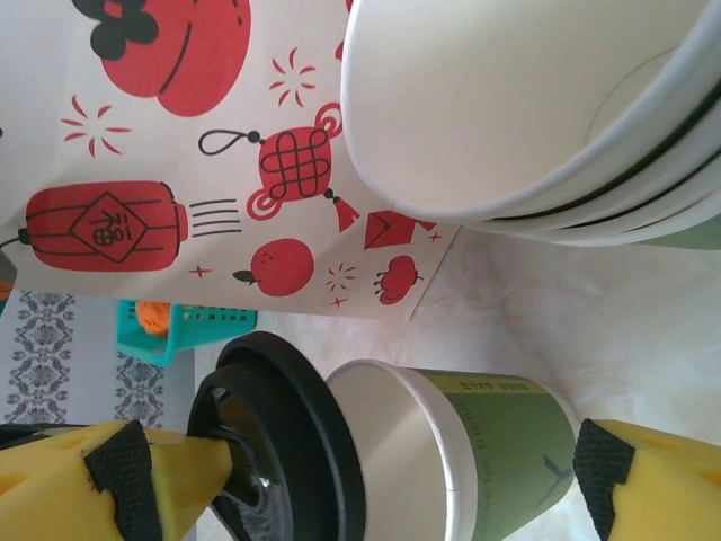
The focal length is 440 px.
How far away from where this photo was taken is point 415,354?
0.31 m

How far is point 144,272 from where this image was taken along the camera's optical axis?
0.675 ft

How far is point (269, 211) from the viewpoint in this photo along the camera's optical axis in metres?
0.21

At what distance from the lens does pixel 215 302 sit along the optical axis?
0.764ft

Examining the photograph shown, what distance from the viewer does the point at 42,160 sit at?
0.16m

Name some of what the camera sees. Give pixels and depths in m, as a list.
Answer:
- cup [496, 451]: 0.157 m
- lid [287, 440]: 0.132 m

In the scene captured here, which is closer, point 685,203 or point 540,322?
point 685,203

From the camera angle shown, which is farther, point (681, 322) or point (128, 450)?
point (681, 322)

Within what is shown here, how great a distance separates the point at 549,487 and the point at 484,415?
2.07 inches

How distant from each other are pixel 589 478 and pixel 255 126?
0.17m

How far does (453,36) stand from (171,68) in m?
0.10

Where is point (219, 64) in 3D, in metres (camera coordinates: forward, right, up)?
(0.169, -0.054, 0.081)

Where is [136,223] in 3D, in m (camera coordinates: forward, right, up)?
(0.191, -0.097, 0.022)

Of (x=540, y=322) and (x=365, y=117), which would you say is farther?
(x=540, y=322)

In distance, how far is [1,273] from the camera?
0.460 ft

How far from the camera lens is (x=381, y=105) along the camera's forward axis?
0.11m

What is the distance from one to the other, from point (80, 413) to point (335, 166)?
64.4cm

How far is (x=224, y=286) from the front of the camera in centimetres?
22.9
